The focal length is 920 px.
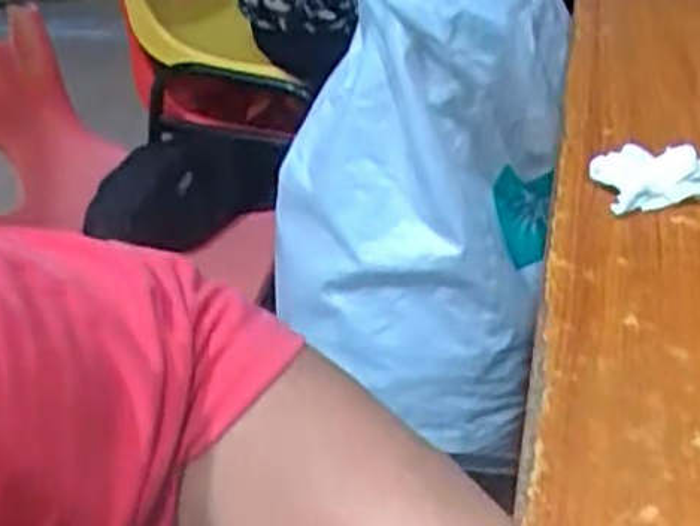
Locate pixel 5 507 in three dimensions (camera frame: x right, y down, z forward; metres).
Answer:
(-0.092, 0.065, 0.244)

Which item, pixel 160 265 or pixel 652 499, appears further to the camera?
pixel 652 499

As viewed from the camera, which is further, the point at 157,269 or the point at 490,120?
the point at 490,120

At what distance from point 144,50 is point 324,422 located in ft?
3.175

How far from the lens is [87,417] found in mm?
263

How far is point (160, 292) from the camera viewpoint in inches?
11.74

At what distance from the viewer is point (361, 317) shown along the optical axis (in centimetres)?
82.4

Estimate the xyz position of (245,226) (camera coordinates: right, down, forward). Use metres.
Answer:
(-0.125, -0.044, 1.098)

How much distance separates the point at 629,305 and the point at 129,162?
0.876 m

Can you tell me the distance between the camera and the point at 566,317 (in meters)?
0.446

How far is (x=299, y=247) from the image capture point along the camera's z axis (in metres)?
0.873

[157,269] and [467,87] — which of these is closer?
[157,269]

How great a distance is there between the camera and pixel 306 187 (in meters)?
0.843

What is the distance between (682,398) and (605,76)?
1.053 feet

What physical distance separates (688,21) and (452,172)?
224 millimetres

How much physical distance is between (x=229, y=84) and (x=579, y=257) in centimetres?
76.7

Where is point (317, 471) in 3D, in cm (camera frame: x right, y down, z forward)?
(-1.0, 6.6, 28.9)

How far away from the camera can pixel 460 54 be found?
702 millimetres

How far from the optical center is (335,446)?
295mm

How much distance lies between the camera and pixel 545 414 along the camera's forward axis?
1.291 feet

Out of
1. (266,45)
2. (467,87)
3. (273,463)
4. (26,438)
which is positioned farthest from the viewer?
(266,45)

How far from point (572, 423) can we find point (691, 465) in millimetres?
49

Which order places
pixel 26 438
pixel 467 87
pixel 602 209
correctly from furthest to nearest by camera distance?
1. pixel 467 87
2. pixel 602 209
3. pixel 26 438
